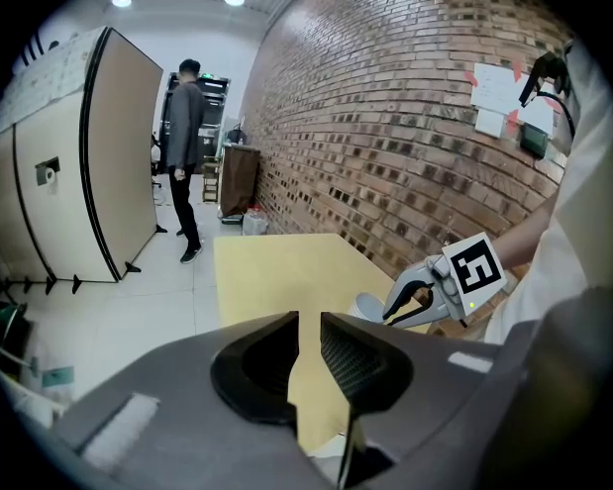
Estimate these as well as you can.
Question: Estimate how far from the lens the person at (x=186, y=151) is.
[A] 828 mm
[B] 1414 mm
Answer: [A]

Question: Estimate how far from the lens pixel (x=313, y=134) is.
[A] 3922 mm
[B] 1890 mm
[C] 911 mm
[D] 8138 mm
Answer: [C]

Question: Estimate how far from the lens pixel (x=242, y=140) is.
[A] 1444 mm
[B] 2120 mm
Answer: [B]

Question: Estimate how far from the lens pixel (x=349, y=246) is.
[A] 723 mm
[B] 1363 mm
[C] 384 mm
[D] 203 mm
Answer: [A]

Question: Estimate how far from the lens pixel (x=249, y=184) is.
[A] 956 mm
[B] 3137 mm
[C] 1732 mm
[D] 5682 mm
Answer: [C]

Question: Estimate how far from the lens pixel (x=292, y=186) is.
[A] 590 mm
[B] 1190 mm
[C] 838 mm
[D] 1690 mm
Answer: [B]

